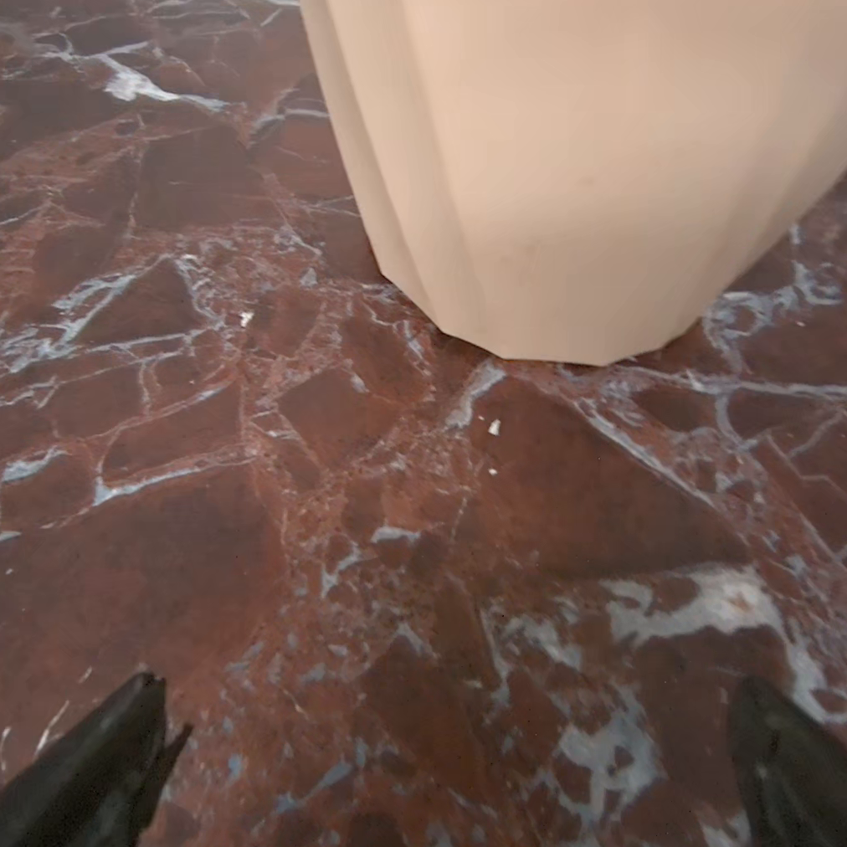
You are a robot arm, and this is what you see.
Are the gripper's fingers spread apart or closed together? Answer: The gripper's fingers are spread apart.
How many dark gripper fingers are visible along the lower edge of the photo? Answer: Two fingers
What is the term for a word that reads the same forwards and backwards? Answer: A palindrome
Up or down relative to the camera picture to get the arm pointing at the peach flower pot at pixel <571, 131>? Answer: Up
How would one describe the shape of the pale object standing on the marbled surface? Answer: It has faceted sides that taper towards a narrower base.
